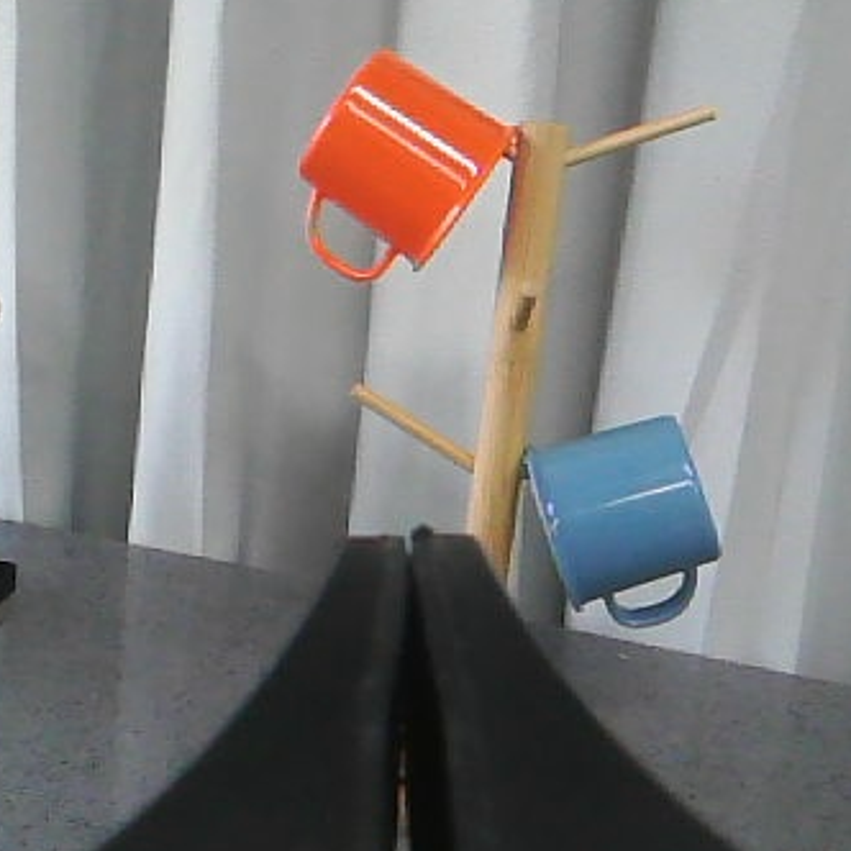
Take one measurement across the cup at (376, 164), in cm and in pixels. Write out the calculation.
True span ~ 6.7 cm
Edge pixels: (321, 126), (455, 220)
Apparent span = sqrt((455 - 321)**2 + (220 - 126)**2) = 164 px
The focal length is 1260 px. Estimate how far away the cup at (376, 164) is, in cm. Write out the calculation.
Distance = focal length * true span / apparent span = 1260 * 6.7 / 164 = 51.5 cm
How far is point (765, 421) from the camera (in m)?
0.666
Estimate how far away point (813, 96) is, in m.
0.625
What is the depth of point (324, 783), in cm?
7.3
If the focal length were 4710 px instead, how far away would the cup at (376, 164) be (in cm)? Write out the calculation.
Distance = focal length * true span / apparent span = 4710 * 6.7 / 164 = 192.4 cm
